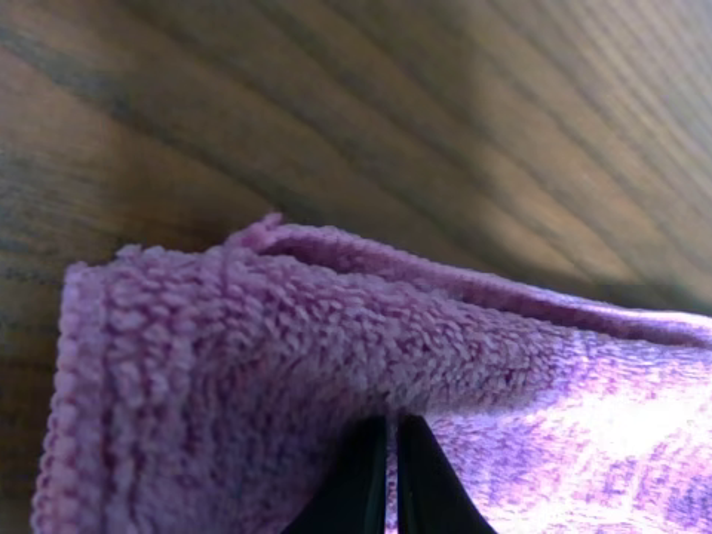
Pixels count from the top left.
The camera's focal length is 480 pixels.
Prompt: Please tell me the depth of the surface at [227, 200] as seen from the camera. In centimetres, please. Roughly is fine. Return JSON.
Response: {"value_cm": 8}

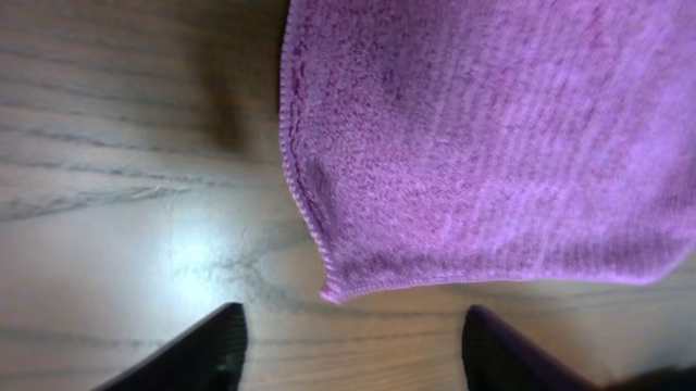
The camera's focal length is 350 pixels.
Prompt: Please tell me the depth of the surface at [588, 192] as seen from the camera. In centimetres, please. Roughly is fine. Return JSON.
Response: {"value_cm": 21}

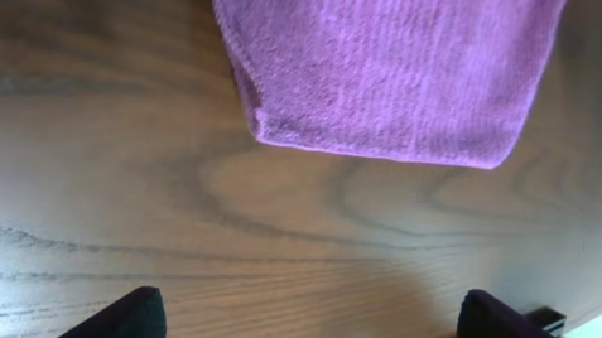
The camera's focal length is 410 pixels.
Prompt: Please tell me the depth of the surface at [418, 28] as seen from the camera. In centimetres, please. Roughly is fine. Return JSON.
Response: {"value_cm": 26}

